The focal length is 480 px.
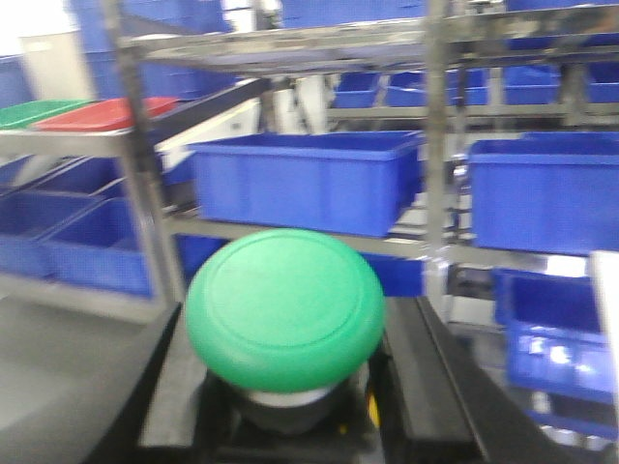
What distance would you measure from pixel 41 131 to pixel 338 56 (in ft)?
2.48

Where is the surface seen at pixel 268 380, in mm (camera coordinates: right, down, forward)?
(-4, 29, 83)

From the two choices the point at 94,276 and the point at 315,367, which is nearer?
the point at 315,367

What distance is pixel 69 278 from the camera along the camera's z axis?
1.48m

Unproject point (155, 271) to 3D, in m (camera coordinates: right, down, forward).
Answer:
(-0.359, 0.158, 1.241)

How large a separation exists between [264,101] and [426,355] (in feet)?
5.39

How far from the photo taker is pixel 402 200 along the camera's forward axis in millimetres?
1002

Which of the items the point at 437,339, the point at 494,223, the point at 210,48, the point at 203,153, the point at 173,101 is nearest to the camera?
the point at 437,339

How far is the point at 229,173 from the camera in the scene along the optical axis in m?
1.04

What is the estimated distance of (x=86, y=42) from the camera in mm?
1486

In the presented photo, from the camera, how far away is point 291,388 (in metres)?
0.08

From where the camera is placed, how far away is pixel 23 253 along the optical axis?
1506 millimetres

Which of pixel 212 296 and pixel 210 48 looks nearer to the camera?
pixel 212 296

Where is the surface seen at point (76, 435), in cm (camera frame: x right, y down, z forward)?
(-3.0, 3.1, 6.7)

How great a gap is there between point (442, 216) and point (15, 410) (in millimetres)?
1481

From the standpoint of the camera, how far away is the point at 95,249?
1367mm

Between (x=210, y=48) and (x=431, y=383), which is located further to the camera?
(x=210, y=48)

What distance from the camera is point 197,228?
44.34 inches

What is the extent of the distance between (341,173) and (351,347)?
0.85 m

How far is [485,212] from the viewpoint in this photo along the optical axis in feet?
2.83

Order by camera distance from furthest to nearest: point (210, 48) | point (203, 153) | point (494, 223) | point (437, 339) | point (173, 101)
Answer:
1. point (173, 101)
2. point (203, 153)
3. point (210, 48)
4. point (494, 223)
5. point (437, 339)

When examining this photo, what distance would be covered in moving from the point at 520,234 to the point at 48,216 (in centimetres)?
167.0

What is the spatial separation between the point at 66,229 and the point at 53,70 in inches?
20.62
